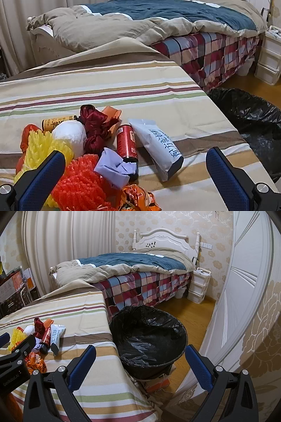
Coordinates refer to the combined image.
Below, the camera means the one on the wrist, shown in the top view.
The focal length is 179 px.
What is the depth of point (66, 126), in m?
0.197
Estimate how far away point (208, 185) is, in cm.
16.8
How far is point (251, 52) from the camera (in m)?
1.335
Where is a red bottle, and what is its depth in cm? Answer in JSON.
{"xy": [126, 142], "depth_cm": 20.1}
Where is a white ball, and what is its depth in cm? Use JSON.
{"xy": [71, 136], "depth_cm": 18.4}
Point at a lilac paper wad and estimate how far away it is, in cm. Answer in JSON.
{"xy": [112, 165], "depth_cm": 15.2}
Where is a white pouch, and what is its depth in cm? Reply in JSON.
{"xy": [156, 147], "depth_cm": 18.6}
